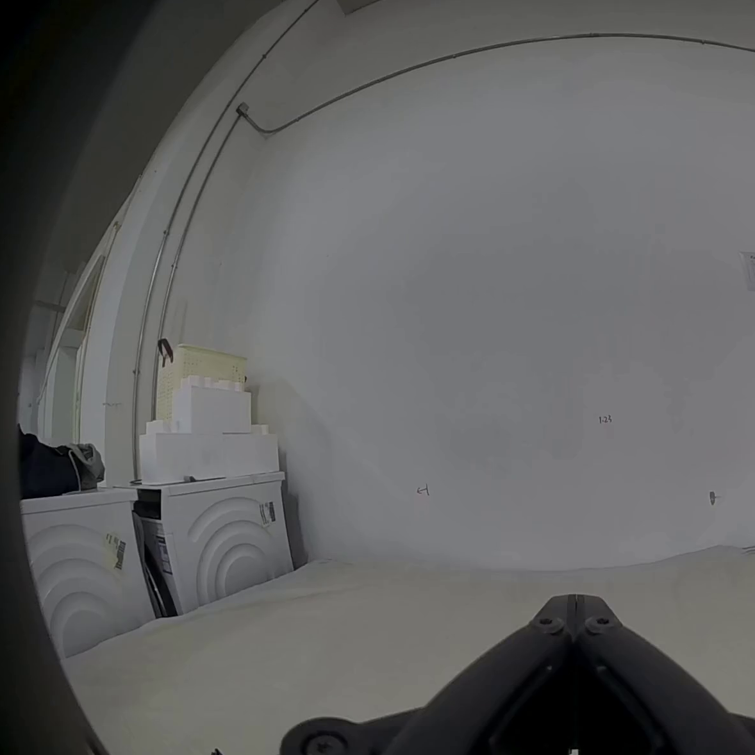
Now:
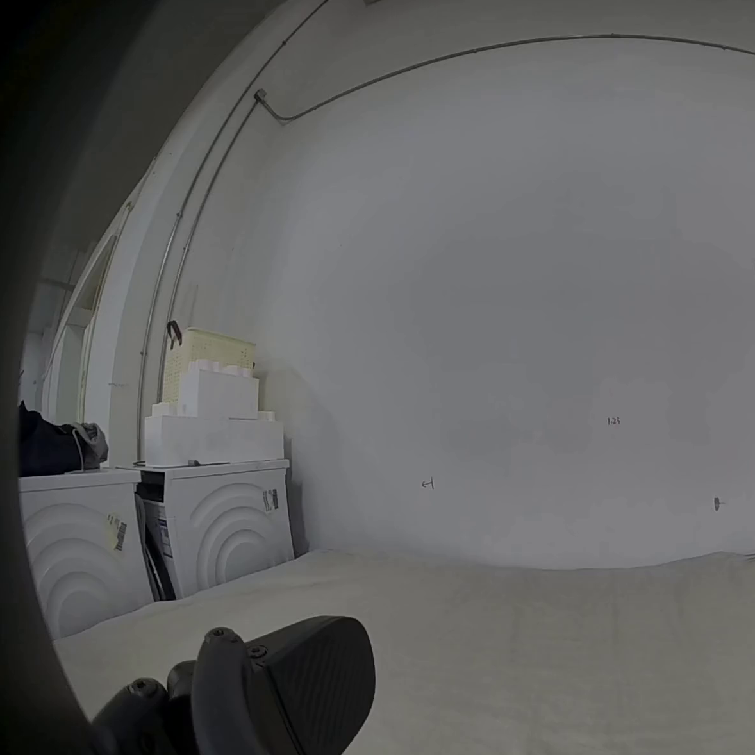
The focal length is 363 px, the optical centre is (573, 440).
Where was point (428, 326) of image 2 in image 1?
[416, 333]
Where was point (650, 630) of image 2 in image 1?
[648, 628]
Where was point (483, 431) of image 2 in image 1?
[475, 435]
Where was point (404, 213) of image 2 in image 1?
[389, 221]
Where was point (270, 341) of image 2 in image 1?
[260, 354]
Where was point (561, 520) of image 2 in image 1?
[557, 521]
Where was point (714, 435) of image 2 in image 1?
[707, 429]
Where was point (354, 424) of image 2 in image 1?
[347, 434]
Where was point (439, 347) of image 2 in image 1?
[428, 353]
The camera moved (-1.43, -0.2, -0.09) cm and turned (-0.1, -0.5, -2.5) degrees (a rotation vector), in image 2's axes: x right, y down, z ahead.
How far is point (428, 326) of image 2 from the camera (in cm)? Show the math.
Match in image 1: (416, 333)
Lens distortion: too large to triangulate
Depth ≈ 121.3 cm
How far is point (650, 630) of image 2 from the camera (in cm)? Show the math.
Match in image 1: (648, 628)
Lens distortion: too large to triangulate
Depth ≈ 66.0 cm
